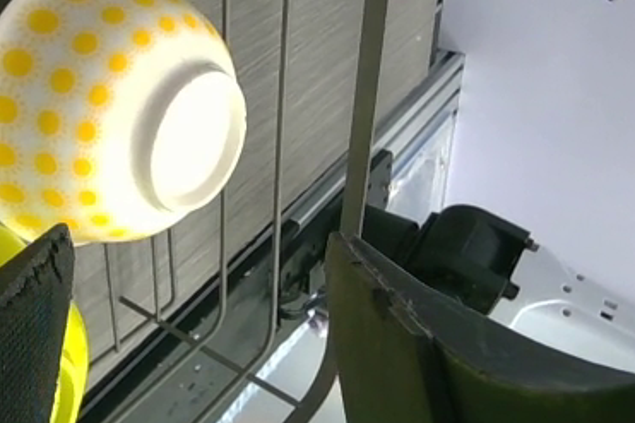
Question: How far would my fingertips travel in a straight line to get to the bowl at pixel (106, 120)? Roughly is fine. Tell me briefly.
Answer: Close to 8 cm.

